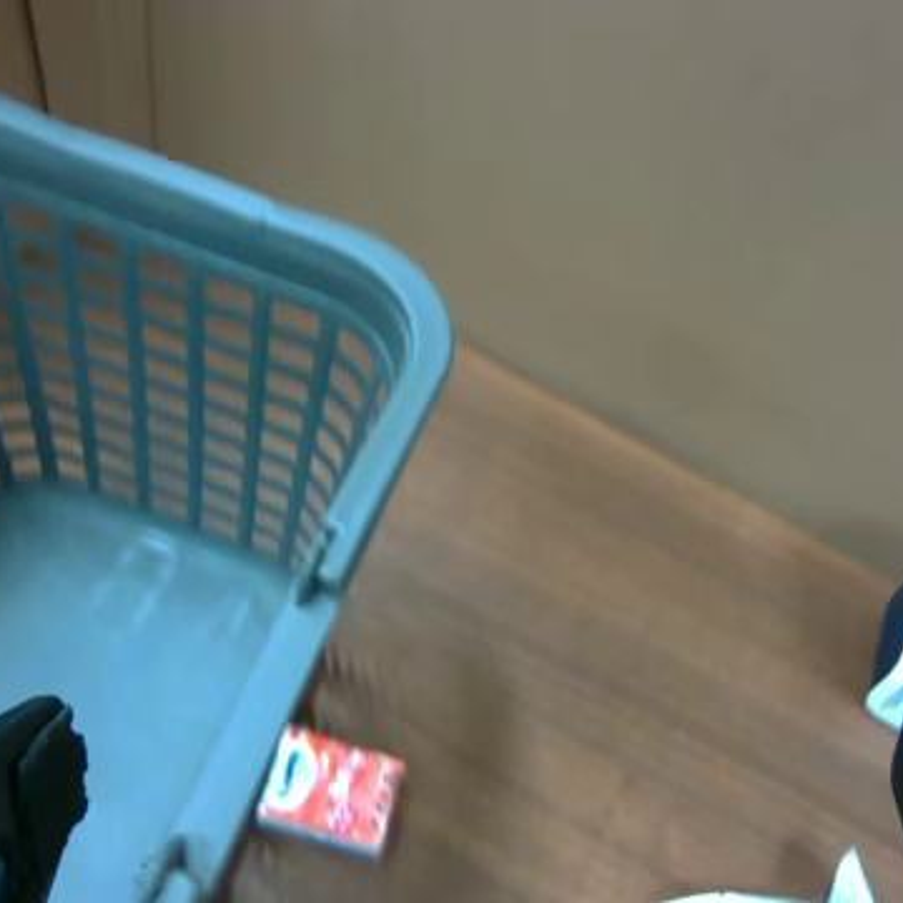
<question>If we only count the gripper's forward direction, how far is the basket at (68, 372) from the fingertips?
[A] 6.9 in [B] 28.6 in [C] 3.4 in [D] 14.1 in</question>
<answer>[D]</answer>
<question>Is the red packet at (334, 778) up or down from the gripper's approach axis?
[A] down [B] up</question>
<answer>[A]</answer>
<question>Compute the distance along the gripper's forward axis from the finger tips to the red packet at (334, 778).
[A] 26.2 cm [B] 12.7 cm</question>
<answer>[A]</answer>
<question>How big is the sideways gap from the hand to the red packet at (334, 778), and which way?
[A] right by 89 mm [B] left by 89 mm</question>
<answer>[B]</answer>
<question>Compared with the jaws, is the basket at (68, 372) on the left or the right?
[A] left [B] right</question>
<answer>[A]</answer>
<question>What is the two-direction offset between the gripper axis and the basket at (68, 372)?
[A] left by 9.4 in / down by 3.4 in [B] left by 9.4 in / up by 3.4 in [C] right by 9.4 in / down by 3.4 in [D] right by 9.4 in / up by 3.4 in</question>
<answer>[A]</answer>
